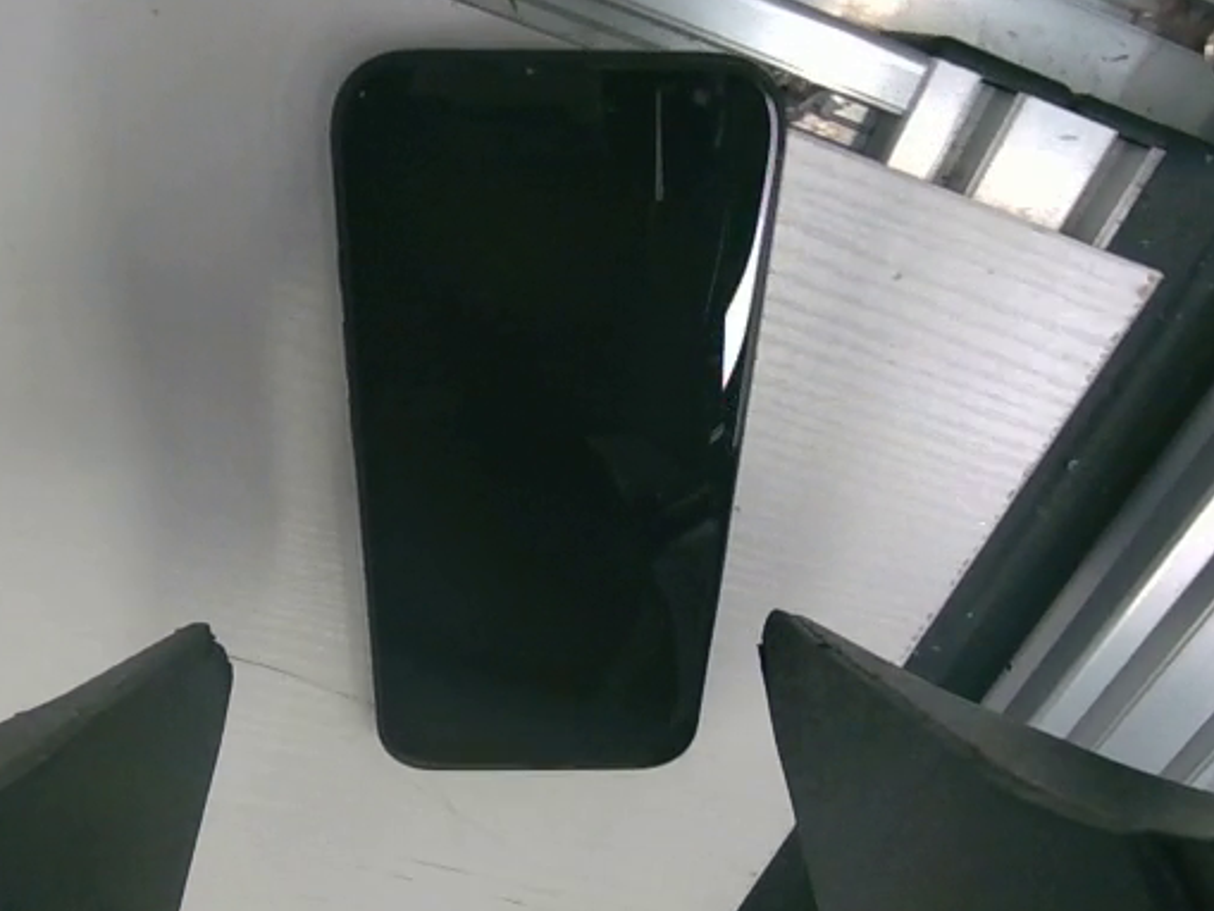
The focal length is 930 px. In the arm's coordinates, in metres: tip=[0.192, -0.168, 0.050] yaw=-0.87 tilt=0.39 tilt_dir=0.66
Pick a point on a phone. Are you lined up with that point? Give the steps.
Phone: pixel (554, 213)
Where the gripper would land: (492, 538)
Error right in the image ≈ 0.011 m
Error up in the image ≈ 0.059 m
Image right, in the arm's axes = (cos(yaw), sin(yaw)) = (cos(-0.87), sin(-0.87)) = (0.645, -0.764)
Image up, in the arm's axes = (-sin(yaw), cos(yaw)) = (0.764, 0.645)
Move = error right * image right + error up * image up = 0.011 * (0.645, -0.764) + 0.059 * (0.764, 0.645) = (0.052, 0.030) m
Target = tip + move = (0.192, -0.168) + (0.052, 0.030) = (0.244, -0.138) m
Distance to move = sqrt(0.052^2 + 0.030^2) = 0.060 m
Lined up (within 0.02 m)? 0.060 >= 0.02, so no
